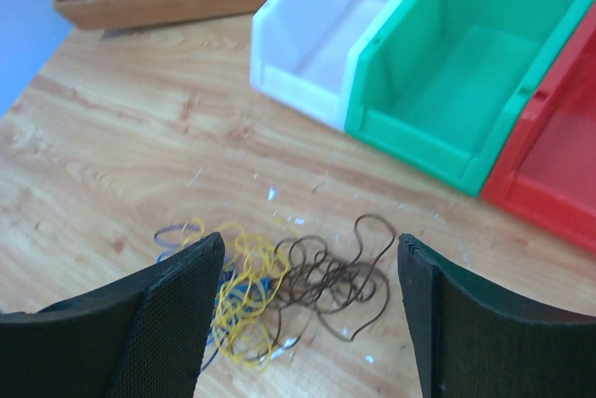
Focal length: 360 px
the red bin located at (585,174) offset left or right of the jaws:
Right by 19.8 cm
the red bin located at (585,174) distance from lens:
26.1 cm
finger-to-white bin located at (312,35) gap:
29.8 cm
